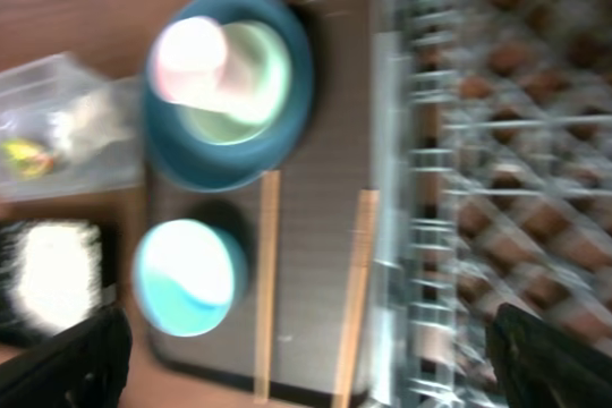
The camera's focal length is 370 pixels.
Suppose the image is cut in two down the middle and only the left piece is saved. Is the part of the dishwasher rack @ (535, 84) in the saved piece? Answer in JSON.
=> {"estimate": "no"}
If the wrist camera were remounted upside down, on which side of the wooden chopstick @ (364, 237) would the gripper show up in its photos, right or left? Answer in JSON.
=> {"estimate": "right"}
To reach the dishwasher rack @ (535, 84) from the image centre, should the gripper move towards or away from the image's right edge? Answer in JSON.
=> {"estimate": "towards"}
